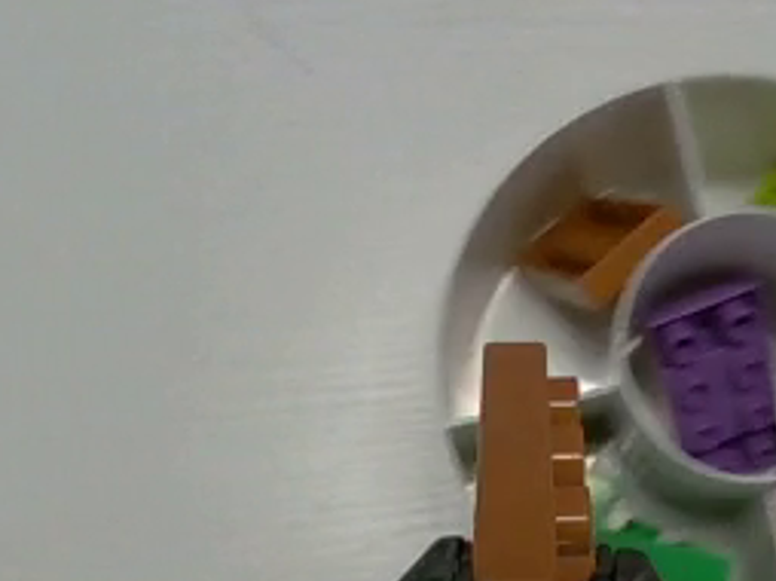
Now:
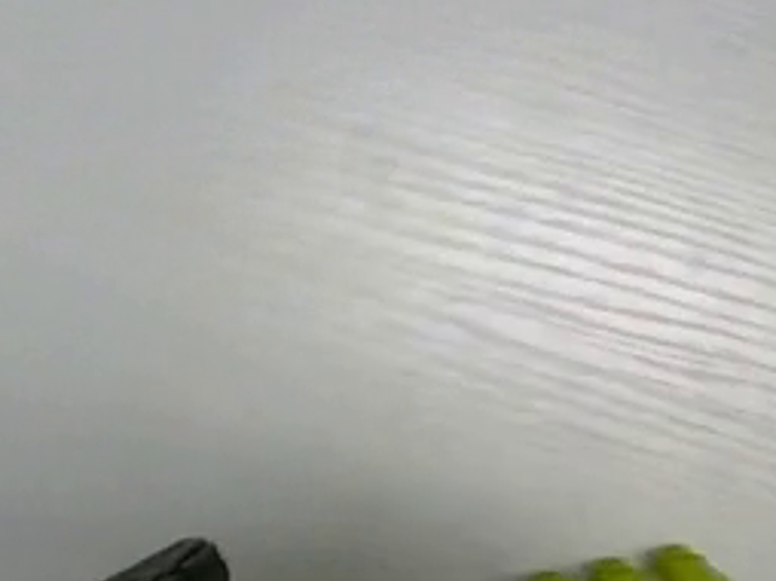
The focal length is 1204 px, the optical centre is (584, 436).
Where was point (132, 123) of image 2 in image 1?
out of view
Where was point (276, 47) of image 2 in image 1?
out of view
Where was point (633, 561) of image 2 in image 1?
out of view
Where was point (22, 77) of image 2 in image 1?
out of view
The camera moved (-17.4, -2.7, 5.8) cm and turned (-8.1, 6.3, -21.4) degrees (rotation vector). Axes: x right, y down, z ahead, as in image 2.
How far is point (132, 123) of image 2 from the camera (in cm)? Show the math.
In image 1: out of view, so can't triangulate
Depth ≈ 27.9 cm
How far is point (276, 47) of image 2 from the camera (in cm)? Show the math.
In image 1: out of view, so can't triangulate
Depth ≈ 28.3 cm
